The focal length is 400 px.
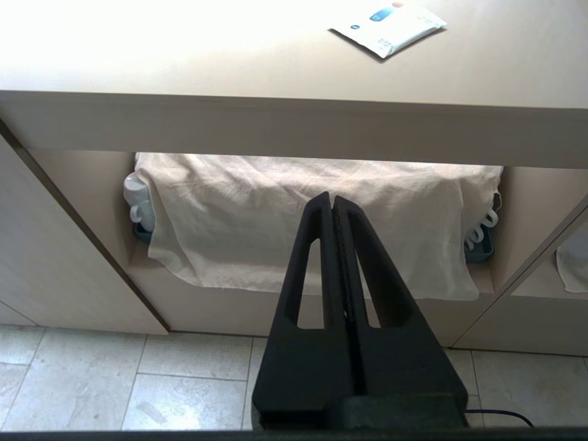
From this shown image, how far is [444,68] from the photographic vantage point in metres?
0.48

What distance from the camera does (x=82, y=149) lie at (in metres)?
0.56

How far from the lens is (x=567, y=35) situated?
514 millimetres

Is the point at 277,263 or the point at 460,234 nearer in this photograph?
the point at 460,234

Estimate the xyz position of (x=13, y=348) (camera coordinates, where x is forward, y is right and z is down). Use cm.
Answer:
(121.2, -86.4, 39.3)

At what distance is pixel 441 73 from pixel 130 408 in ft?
3.73

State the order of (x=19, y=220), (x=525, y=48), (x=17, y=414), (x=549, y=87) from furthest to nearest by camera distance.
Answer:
(x=17, y=414) → (x=19, y=220) → (x=525, y=48) → (x=549, y=87)

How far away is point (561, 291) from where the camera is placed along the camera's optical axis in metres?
0.85

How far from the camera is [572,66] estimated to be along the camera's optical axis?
47.5 centimetres

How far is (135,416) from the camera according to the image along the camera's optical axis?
42.89 inches

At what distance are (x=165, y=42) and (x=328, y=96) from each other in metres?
0.24

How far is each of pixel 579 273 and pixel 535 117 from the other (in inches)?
22.67

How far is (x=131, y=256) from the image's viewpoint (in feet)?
2.90

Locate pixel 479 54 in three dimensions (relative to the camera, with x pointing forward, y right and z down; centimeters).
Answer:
(49.4, 23.2, -20.8)

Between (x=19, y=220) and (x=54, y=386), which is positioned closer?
(x=19, y=220)

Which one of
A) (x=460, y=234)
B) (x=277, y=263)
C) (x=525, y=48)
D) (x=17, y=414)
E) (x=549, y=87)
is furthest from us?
(x=17, y=414)

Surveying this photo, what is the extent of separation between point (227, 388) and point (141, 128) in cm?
85.9

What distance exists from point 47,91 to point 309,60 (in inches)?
12.36

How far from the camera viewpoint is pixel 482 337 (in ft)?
3.50

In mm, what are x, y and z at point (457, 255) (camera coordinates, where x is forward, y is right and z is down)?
(813, 336, 72)

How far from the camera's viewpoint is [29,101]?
1.586ft

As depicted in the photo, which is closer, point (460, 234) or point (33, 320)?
point (460, 234)

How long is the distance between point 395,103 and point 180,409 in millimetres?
1021
